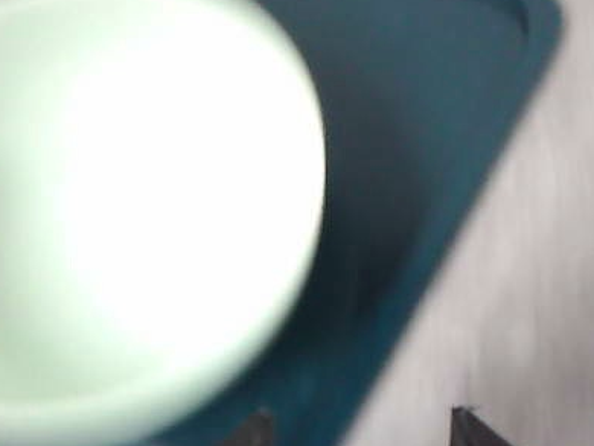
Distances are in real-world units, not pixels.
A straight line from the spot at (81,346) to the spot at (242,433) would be 10.4cm long.
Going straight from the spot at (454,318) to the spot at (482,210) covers 3.8cm.
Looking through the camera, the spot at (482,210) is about 22.2cm away.
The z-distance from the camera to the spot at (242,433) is 11.4cm.
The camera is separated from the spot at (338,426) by 19.8cm.
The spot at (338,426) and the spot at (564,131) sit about 12.2cm from each other.
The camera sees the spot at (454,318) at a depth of 21.0cm.
